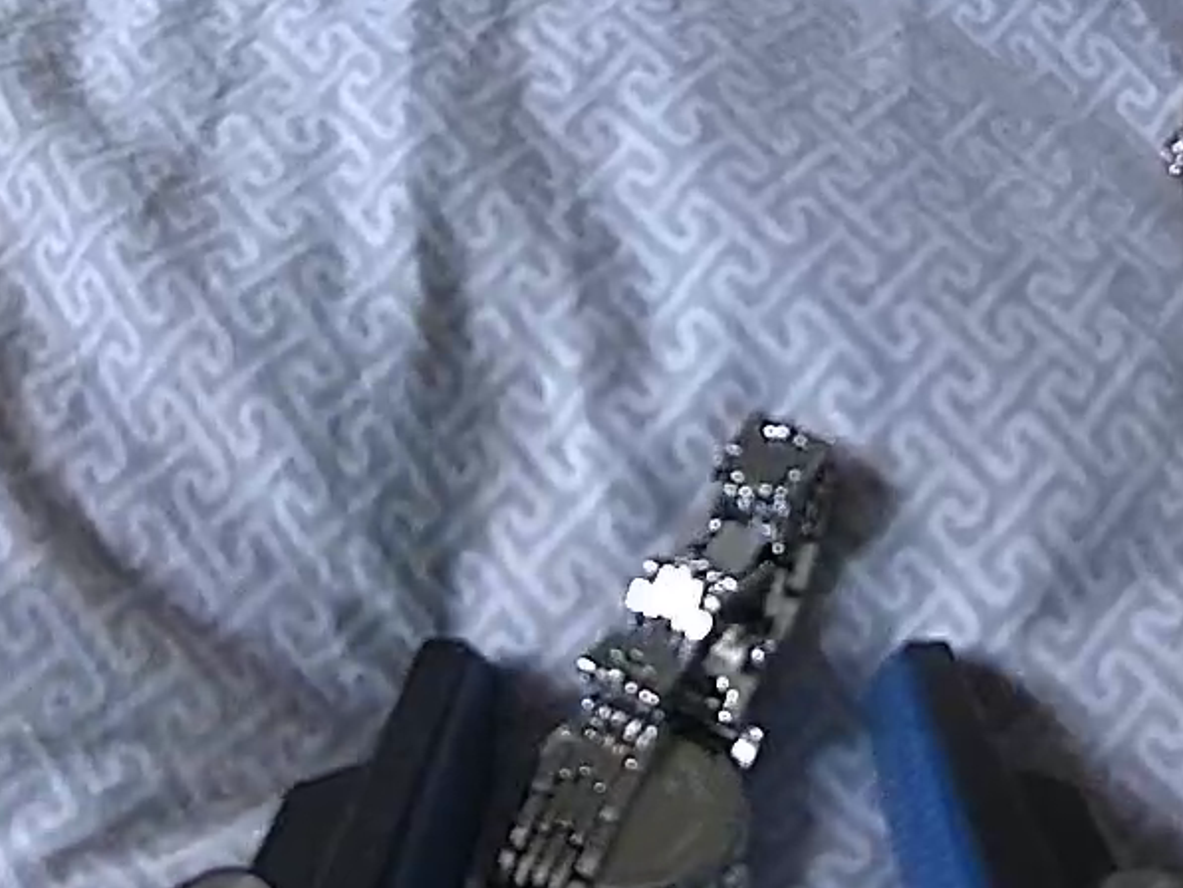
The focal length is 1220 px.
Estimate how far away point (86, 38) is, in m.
0.144
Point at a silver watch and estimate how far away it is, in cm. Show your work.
Location: (634, 817)
Edges: (576, 674), (762, 749)
Apparent span = sqrt((762 - 576)^2 + (749 - 674)^2) = 201 px
Actual span: about 1.8 cm
Depth = focal length * actual span / apparent span = 1220 * 1.8 / 201 = 10.9 cm
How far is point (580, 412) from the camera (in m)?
0.120
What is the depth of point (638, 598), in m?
0.110
